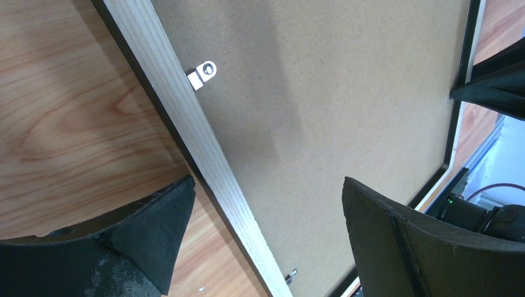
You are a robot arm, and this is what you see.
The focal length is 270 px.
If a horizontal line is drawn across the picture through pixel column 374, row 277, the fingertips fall above it.
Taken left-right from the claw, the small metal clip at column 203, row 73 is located 0.030 meters left.
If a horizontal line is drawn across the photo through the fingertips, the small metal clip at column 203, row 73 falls above it.
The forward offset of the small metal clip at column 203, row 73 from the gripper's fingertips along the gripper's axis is 0.032 meters.
